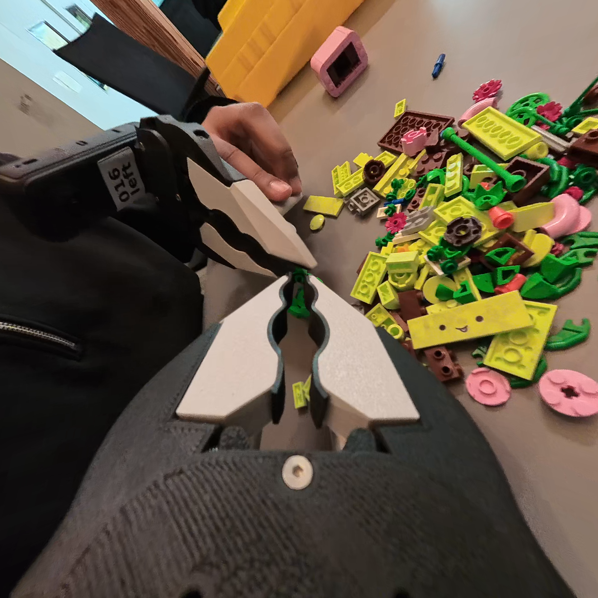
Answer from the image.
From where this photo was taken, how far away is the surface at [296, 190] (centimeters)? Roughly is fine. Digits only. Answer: 19
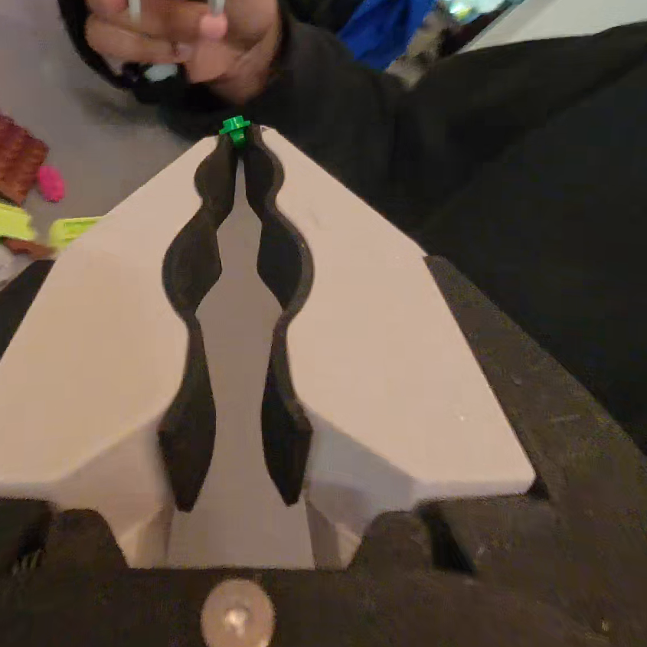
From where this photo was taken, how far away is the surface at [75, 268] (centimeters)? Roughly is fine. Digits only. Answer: 9
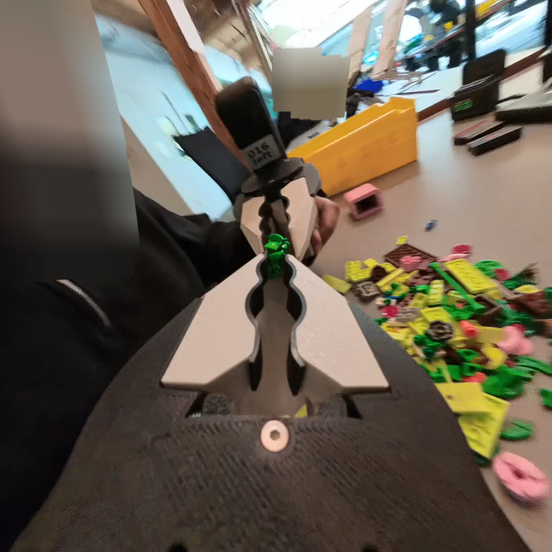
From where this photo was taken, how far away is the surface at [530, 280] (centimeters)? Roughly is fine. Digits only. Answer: 18
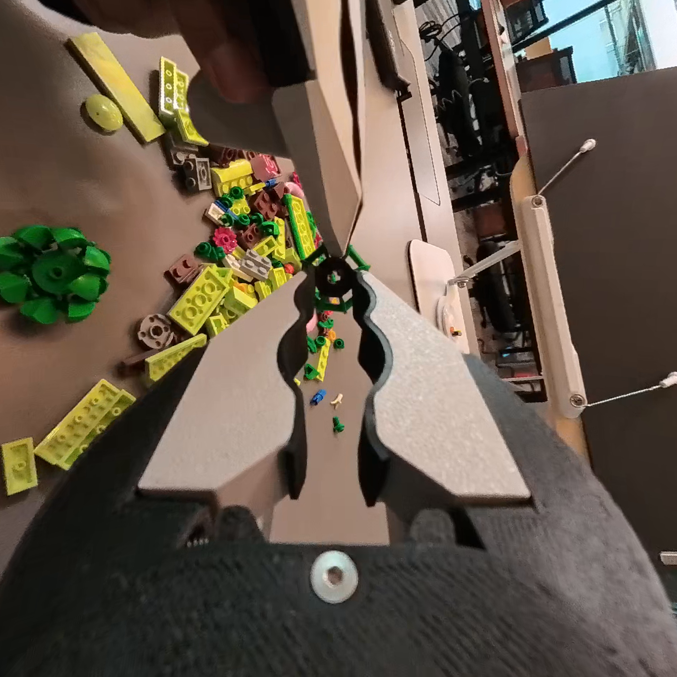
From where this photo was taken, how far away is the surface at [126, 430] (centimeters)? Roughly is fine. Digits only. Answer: 8
